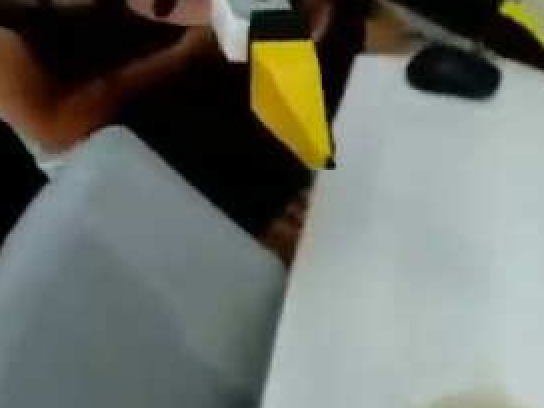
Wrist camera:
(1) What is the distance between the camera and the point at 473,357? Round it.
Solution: 9 in
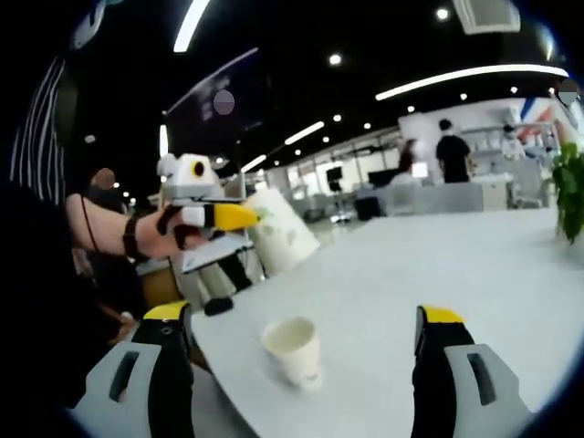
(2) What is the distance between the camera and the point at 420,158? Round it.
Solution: 114 in
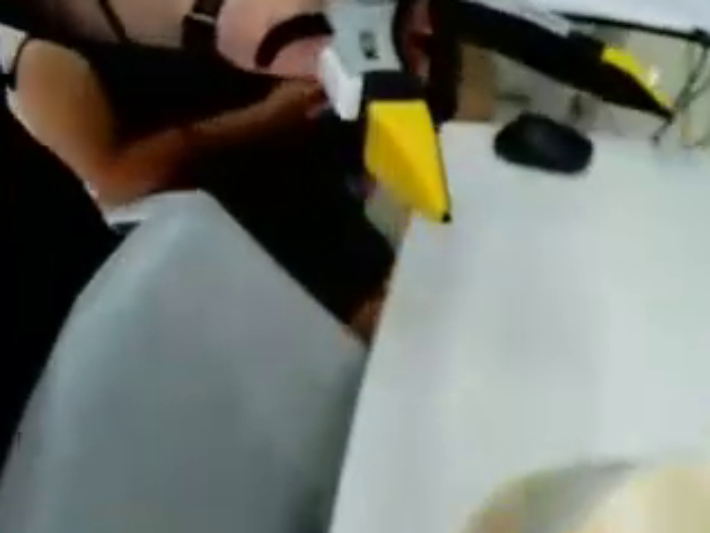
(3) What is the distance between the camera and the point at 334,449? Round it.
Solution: 12 in
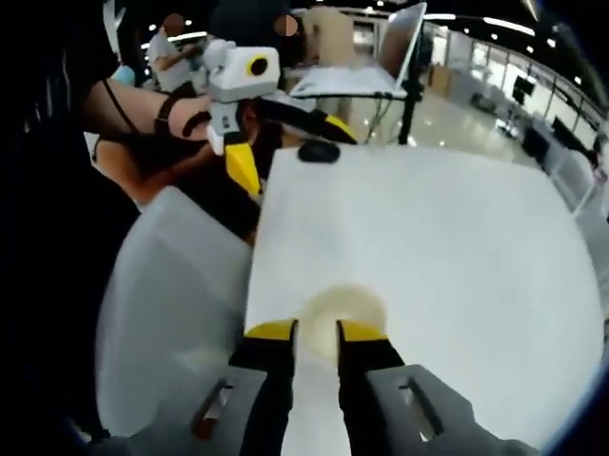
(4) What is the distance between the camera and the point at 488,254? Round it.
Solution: 11 in
